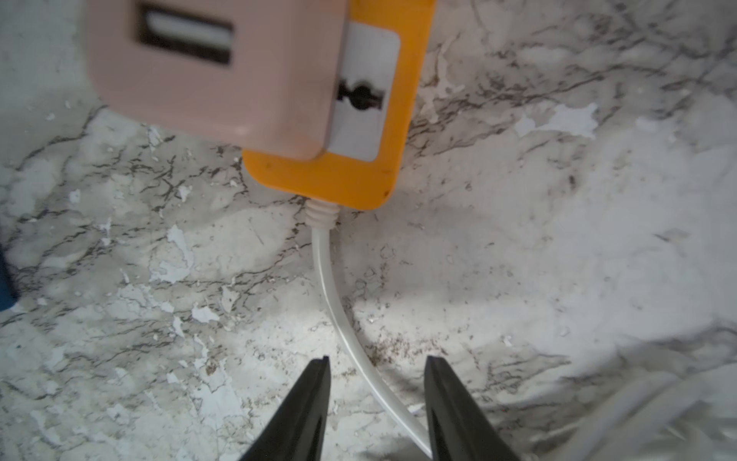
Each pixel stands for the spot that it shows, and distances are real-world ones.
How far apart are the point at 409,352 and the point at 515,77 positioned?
12.0 centimetres

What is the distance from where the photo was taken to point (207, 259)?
0.118 m

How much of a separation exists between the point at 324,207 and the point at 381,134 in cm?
3.5

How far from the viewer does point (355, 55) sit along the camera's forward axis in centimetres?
6.9

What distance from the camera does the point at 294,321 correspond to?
12.3cm

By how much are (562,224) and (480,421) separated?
0.086 metres

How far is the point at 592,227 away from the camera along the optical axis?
111 mm

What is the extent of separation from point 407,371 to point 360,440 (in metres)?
0.046

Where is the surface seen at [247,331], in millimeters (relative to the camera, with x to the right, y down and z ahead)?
(-59, 46, 125)

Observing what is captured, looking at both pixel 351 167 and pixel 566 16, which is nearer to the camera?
pixel 351 167

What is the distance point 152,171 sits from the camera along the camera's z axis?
111 millimetres

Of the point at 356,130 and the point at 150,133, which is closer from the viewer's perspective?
the point at 356,130

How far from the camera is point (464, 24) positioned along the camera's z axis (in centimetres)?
9.8

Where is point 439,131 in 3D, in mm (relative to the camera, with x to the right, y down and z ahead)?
(28, -37, 106)

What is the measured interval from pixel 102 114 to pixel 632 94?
8.47 inches

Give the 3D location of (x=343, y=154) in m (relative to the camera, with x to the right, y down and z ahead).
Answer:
(-0.008, -0.020, 0.075)

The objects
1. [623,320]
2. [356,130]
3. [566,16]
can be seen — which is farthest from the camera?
[623,320]

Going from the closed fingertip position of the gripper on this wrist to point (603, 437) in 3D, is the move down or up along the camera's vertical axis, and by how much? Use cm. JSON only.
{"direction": "down", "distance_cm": 3.4}

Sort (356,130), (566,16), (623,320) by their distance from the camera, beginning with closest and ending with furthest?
1. (356,130)
2. (566,16)
3. (623,320)

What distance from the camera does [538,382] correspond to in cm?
12.6

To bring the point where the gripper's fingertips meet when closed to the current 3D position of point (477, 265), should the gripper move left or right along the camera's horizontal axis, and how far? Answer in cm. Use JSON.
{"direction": "right", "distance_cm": 4.7}

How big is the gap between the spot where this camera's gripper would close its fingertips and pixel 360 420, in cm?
5.6

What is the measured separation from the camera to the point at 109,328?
12.6cm

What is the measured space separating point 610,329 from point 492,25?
0.442 feet

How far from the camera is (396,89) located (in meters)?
0.072

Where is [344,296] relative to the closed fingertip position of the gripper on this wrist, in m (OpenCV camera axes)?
(-0.012, -0.021, 0.025)

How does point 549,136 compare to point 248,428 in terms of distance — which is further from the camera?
point 248,428
